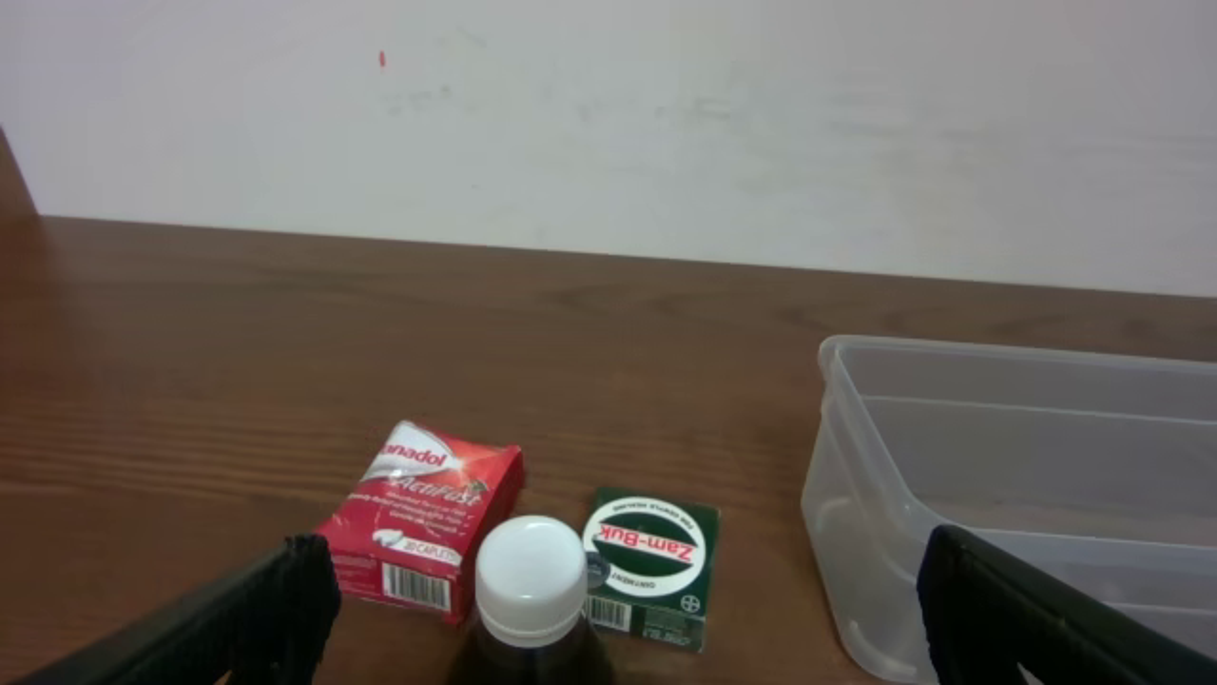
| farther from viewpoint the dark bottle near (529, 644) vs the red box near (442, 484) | The red box. |
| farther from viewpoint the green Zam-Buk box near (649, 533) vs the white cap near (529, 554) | The green Zam-Buk box. |
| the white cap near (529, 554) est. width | 2.9cm. |
